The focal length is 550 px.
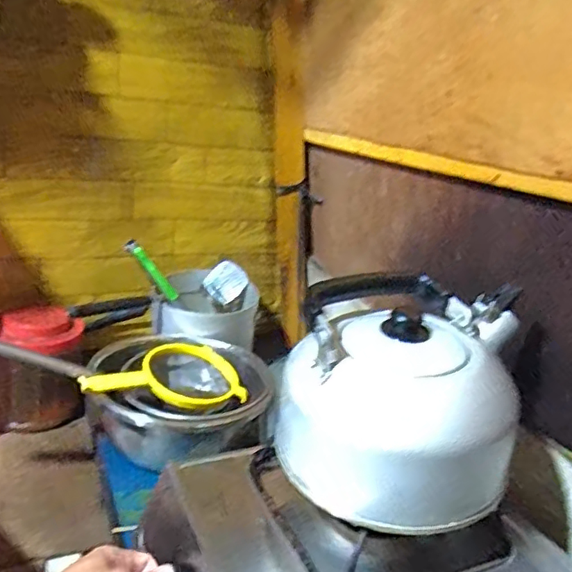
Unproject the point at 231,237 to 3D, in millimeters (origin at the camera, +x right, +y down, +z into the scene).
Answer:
(-105, -93, 1056)

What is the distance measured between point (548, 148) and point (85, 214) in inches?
28.03

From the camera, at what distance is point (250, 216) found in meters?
1.05

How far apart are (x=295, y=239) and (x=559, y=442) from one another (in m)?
0.62

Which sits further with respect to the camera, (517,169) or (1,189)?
(1,189)

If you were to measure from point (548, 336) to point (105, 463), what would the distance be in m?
0.57

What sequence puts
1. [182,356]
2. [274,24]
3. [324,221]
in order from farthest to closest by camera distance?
[324,221]
[274,24]
[182,356]

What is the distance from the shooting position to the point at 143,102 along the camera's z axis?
92.0cm

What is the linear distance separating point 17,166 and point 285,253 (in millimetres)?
496

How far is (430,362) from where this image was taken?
0.48 meters

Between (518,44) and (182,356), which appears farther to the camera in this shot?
(182,356)

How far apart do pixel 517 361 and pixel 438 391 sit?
0.20 m

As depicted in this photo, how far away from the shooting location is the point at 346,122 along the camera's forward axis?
876 millimetres

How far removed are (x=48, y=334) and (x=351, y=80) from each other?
1.989 ft

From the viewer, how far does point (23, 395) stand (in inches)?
34.99

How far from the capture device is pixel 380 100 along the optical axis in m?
0.76

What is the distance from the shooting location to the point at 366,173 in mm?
859

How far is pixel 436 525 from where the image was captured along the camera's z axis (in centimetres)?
45.3

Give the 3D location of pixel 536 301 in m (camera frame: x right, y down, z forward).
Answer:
(0.269, 0.017, 0.587)

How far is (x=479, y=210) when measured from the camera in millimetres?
664

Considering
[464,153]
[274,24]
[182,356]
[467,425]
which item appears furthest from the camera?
[274,24]

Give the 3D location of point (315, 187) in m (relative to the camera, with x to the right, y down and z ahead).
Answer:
(0.055, -0.183, 1.013)
